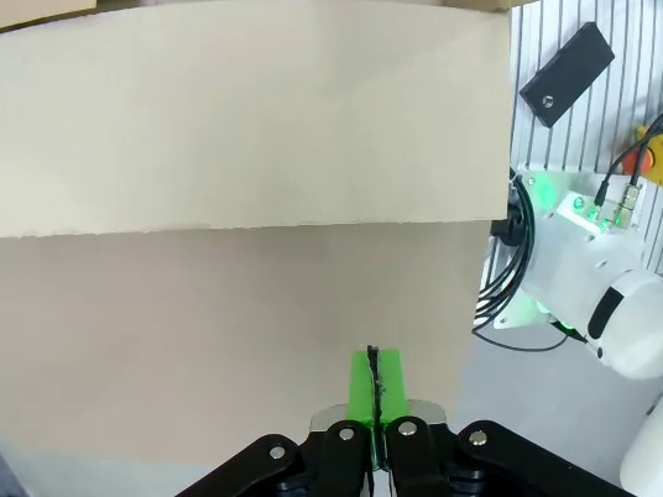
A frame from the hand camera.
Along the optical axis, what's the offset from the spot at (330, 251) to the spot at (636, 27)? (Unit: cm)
7.5 centimeters
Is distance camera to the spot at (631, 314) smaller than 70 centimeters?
yes
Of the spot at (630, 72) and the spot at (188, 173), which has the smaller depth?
the spot at (188, 173)
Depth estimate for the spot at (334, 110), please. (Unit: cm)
22.3 centimeters
